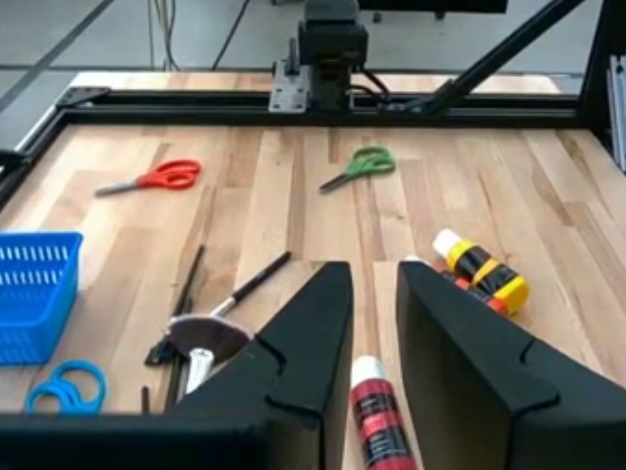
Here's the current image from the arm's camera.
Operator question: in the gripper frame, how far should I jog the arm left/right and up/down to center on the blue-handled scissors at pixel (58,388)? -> Left: 21.3 centimetres, down: 25.2 centimetres.
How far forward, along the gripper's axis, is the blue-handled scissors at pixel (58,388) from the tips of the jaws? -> Roughly 28.0 centimetres.
